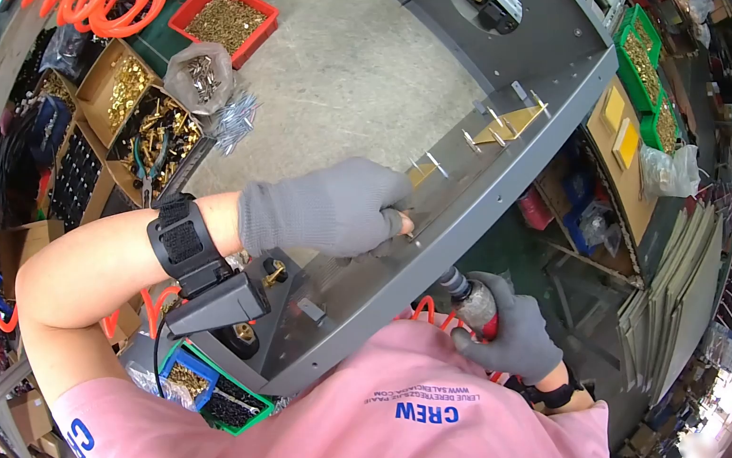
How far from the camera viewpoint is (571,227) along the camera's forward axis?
1045 millimetres

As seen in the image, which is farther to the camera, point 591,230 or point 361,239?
point 591,230

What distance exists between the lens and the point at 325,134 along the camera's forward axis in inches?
19.02

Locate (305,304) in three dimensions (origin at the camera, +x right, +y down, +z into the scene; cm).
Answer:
(-5.2, 6.6, 24.5)

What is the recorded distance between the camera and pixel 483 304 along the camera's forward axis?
25.3 cm

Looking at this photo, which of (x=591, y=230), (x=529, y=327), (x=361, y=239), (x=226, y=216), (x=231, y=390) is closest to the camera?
(x=226, y=216)

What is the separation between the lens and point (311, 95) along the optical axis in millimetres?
466

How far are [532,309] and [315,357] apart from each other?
22.2cm

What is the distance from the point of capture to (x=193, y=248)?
0.457 feet

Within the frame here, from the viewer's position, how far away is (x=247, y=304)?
16.1 cm

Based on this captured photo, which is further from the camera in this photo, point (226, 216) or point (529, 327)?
point (529, 327)

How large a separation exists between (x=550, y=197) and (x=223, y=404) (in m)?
1.305

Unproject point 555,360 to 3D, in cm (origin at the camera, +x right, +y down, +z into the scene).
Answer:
(21.0, 14.3, 24.6)

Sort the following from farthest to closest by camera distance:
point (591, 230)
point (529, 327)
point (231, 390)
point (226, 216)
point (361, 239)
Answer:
point (591, 230), point (231, 390), point (529, 327), point (361, 239), point (226, 216)

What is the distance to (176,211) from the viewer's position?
5.22 inches

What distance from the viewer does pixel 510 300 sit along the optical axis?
25.4 cm

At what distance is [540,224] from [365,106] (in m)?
1.117

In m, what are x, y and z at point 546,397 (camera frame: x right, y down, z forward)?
(0.214, 0.195, 0.249)

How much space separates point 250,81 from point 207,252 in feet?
1.405

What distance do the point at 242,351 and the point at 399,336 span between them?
0.177 meters

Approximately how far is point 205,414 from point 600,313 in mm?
2687

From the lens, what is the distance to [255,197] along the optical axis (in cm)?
15.7
